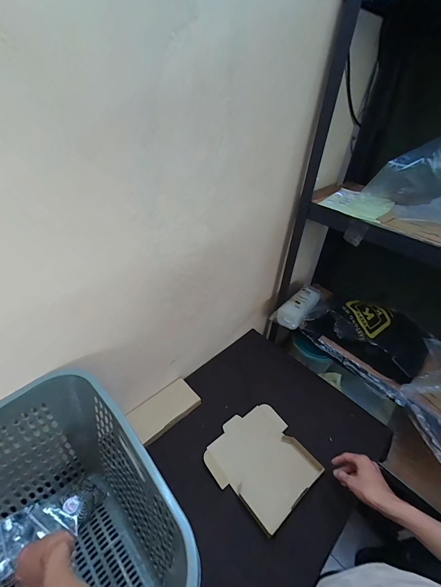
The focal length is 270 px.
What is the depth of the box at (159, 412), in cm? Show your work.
Endpoints: (135, 432), (192, 389)
True span ~ 20.9 cm
Span in pixels = sqrt((192 - 135)**2 + (432 - 389)**2) = 71 px
Distance = focal length * true span / span in pixels = 270 * 20.9 / 71 = 79.5 cm
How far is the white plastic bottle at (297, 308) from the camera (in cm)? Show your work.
Endpoints: (313, 287), (281, 326)
True span ~ 19.5 cm
Span in pixels = sqrt((313 - 281)**2 + (326 - 287)**2) = 50 px
Distance = focal length * true span / span in pixels = 270 * 19.5 / 50 = 105.3 cm
